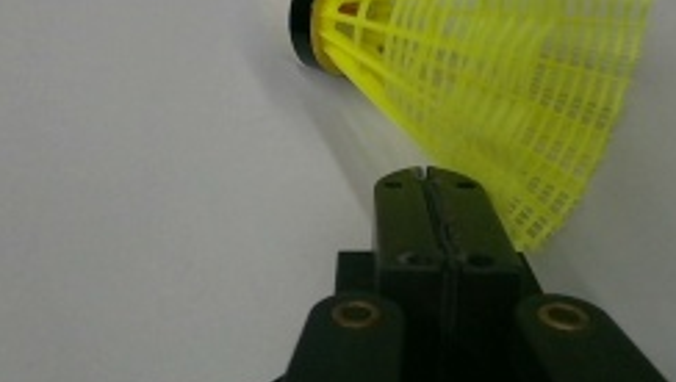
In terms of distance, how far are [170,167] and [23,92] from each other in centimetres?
4.8

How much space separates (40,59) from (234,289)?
0.085 metres

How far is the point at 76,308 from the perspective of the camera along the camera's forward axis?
0.136 m

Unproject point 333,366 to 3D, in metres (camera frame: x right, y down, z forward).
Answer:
(0.000, 0.018, 0.061)

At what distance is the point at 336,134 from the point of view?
0.461 ft

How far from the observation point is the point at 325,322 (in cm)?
6.9

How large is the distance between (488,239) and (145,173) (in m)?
0.094

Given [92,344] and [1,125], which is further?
[1,125]

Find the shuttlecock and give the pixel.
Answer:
(497, 34)

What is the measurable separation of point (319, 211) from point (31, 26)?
98mm

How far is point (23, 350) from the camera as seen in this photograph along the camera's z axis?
135 millimetres

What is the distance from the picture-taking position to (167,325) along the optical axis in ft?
0.432

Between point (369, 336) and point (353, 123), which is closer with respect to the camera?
point (369, 336)

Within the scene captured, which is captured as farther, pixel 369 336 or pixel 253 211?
pixel 253 211

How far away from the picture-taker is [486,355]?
7.4 cm

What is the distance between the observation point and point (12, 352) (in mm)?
135

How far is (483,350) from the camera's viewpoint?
7.4 centimetres

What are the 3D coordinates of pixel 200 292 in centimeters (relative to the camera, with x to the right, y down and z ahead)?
(-3.0, 2.2, 13.3)
